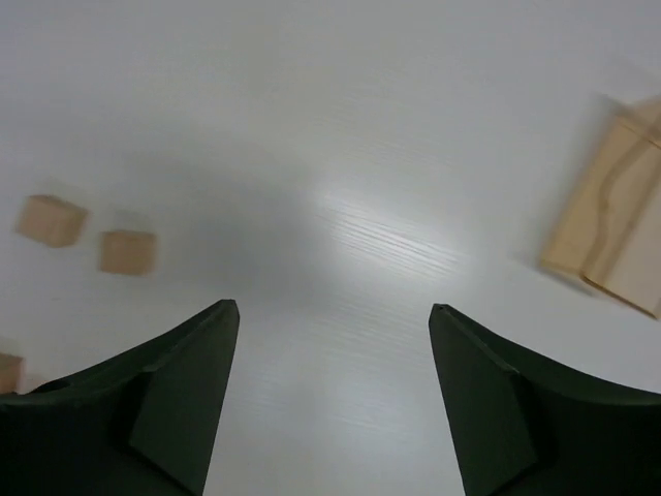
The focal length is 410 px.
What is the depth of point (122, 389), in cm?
7.1
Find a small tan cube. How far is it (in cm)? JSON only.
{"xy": [10, 364], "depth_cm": 31.3}
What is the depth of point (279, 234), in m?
0.336
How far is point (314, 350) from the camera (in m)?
0.351
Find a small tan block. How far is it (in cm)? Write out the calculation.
Pixel: (52, 221)
Edges: (43, 242), (60, 200)
Span in the image = √((60 − 43)² + (242 − 200)²) = 45 px
True span ≈ 3.3 cm
Distance from the camera = focal length × true span ÷ span in the image = 410 × 3.3 ÷ 45 = 30.1 cm
